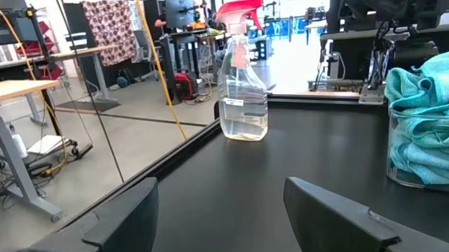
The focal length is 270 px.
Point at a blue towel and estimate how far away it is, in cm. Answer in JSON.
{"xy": [425, 90], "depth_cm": 36.9}
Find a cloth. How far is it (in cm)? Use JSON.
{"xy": [107, 13], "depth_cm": 501.0}
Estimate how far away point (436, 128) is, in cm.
34.6
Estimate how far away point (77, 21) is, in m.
4.385
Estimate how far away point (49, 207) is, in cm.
187.6
